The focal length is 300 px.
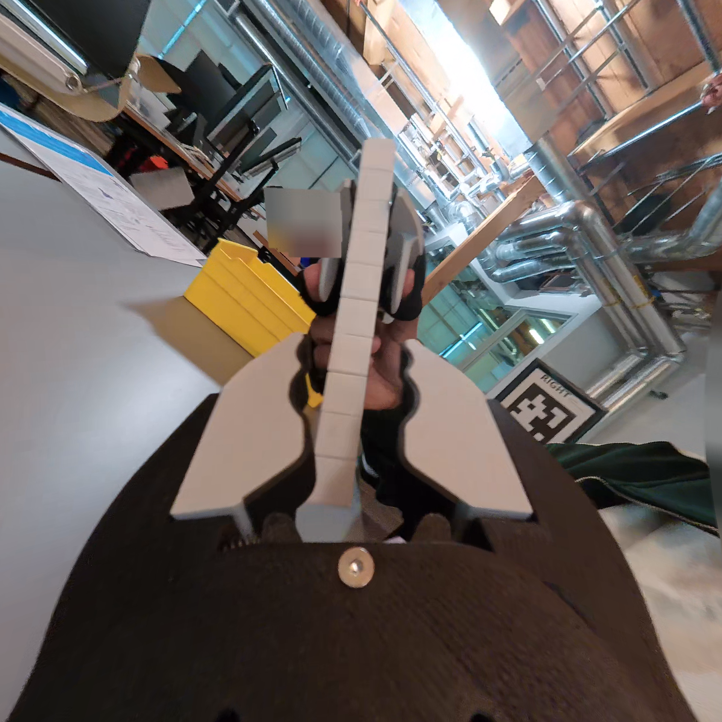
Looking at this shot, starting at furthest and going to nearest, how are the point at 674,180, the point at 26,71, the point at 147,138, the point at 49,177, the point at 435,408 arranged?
1. the point at 674,180
2. the point at 147,138
3. the point at 49,177
4. the point at 26,71
5. the point at 435,408

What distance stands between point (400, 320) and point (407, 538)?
0.916ft

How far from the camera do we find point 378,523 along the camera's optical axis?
39.4cm

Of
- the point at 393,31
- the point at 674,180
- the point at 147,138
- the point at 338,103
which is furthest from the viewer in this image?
the point at 338,103

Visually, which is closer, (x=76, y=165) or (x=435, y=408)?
(x=435, y=408)

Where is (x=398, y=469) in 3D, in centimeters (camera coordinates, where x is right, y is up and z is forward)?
(0.9, -2.7, 7.5)

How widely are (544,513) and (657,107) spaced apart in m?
3.054

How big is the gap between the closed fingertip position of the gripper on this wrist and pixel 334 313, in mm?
93

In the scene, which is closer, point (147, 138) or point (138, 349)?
point (138, 349)

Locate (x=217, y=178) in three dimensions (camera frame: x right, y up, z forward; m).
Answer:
(-0.540, 0.689, 1.141)

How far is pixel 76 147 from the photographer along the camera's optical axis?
562 millimetres

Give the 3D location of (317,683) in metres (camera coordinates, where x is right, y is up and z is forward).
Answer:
(-0.006, -0.041, 0.039)

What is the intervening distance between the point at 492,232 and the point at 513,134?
784mm

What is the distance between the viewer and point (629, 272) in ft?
7.571

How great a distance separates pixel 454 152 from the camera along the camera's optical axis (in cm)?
436.5

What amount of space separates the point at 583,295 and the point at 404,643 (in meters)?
4.072

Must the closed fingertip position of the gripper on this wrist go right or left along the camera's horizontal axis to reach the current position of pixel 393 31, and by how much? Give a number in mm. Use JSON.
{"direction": "right", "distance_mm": 395}

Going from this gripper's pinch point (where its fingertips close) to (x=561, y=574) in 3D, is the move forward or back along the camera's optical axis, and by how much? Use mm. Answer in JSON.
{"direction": "back", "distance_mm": 92}

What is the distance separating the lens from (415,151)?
13.658 feet

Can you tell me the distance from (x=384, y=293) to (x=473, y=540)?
0.186 meters

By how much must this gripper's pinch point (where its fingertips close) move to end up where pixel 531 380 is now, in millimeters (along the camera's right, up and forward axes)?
(556, -73, 838)

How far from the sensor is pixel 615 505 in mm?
323

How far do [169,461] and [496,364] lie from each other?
5237mm

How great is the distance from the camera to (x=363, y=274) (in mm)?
160

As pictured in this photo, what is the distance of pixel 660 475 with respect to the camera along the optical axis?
1.075 feet

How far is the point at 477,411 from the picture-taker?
0.284 feet

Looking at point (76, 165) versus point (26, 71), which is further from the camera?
point (76, 165)
